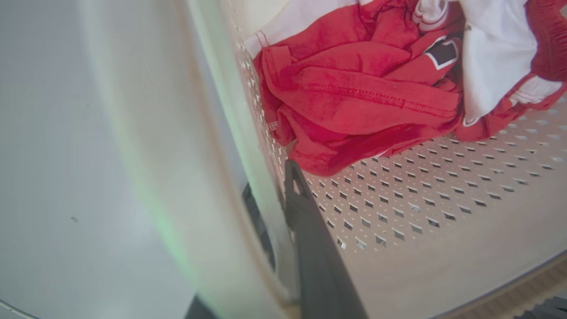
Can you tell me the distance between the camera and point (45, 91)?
22.9cm

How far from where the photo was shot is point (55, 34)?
21.1cm

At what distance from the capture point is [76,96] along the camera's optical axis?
238mm

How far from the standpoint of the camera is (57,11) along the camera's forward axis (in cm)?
20.4

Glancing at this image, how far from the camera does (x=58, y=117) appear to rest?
0.241 meters

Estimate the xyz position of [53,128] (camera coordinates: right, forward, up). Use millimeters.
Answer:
(-273, 244, 28)

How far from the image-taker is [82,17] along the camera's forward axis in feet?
0.695

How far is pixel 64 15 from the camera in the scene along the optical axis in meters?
0.206

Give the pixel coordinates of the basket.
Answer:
(421, 213)

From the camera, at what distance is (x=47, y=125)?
0.791 ft

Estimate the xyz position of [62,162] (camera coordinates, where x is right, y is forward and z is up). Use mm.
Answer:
(-279, 260, -13)
